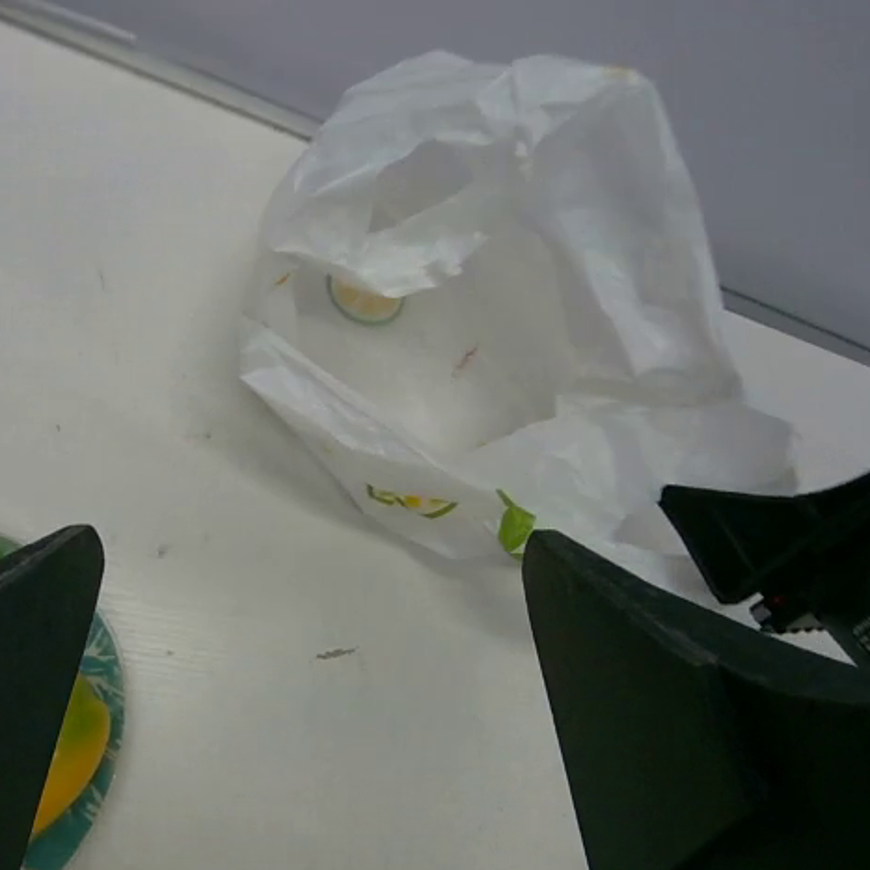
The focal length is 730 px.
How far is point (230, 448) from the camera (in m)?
0.510
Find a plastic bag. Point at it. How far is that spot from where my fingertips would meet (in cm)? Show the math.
Where the fingertips would meet: at (311, 541), depth ≈ 14.9 cm
Plastic bag: at (546, 367), depth ≈ 47.3 cm
Ahead = object depth − fingertip depth = 47.3 − 14.9 = 32.4 cm
Right of the fingertips ≈ 14.1 cm
Down from the fingertips ≈ -7.6 cm
Distance = √(ahead² + right² + down²) = √(32.4² + 14.1² + (-7.6)²) = 36.1 cm
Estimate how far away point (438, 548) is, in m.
0.508
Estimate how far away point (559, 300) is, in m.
0.434
